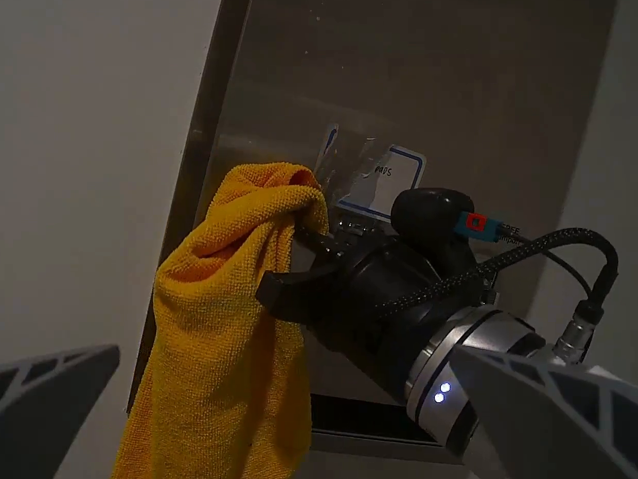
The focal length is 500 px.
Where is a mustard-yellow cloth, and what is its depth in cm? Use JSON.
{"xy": [218, 432], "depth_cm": 28.5}
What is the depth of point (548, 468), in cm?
7.6
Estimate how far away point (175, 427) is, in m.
0.286
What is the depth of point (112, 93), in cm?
38.3
